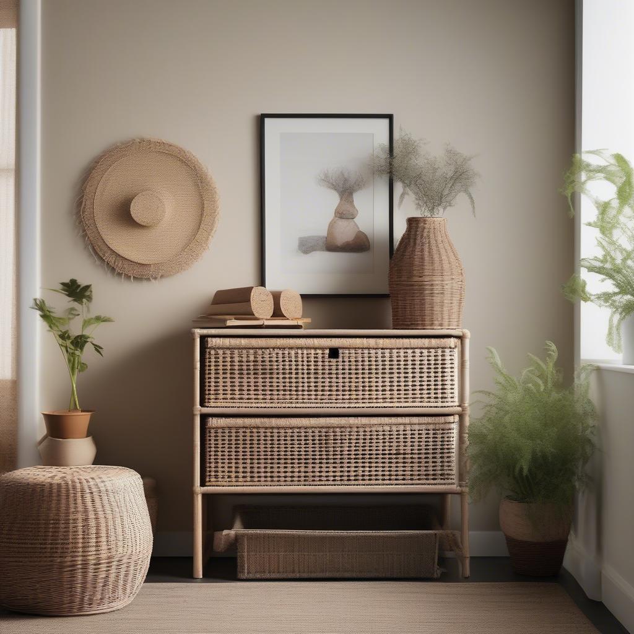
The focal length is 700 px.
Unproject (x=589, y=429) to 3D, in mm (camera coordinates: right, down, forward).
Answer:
(1007, 418, 2594)

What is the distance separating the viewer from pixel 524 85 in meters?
3.03

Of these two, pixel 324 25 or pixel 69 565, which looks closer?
pixel 69 565

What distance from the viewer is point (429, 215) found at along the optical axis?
294 centimetres

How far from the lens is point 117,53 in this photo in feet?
9.85

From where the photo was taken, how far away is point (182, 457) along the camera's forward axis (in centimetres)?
303

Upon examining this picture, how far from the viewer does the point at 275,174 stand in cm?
301

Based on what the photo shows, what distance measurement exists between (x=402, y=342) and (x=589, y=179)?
0.89m

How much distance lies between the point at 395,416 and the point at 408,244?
68 cm

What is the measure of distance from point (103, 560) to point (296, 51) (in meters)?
2.15

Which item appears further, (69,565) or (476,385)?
(476,385)

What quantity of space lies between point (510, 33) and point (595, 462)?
1.82 metres

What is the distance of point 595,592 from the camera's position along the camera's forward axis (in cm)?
248

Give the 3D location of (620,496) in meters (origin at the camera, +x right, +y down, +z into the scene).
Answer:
(1.01, 0.60, 2.34)

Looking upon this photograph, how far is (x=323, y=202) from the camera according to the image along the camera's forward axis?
3012mm

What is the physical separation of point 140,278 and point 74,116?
2.46 feet

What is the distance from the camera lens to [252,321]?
2660 mm

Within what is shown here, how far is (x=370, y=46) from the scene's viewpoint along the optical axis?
9.91 feet

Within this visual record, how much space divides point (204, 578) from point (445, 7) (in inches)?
101

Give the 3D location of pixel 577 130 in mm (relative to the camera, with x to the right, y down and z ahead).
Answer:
(1100, -785, 2955)
